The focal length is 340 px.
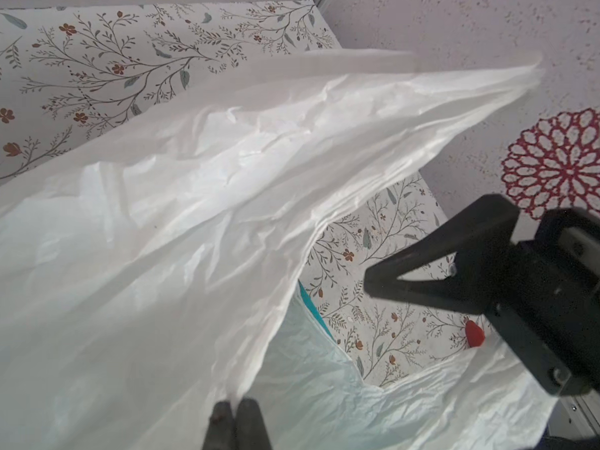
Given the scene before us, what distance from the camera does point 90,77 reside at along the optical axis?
36.3 cm

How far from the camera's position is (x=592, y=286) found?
168 mm

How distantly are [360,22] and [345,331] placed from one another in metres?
0.612

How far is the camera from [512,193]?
66.9 centimetres

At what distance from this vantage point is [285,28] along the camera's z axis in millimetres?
582

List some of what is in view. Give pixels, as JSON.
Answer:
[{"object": "bag", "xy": [151, 241]}]

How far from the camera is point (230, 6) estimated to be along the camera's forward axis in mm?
540

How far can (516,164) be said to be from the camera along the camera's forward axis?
64.9 centimetres

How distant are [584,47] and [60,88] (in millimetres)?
699

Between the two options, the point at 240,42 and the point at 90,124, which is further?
the point at 240,42

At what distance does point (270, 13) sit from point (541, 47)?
1.377 feet

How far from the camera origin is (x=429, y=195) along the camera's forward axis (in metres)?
0.632

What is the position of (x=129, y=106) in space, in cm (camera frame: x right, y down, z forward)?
(-20.7, -13.4, 37.8)

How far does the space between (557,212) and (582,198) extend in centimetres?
53.7

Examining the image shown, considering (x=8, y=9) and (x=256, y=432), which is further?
(x=8, y=9)

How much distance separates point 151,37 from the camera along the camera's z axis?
0.430m

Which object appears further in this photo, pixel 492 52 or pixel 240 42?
pixel 492 52

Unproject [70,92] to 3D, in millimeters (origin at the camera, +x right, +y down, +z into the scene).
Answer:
(-261, -142, 344)
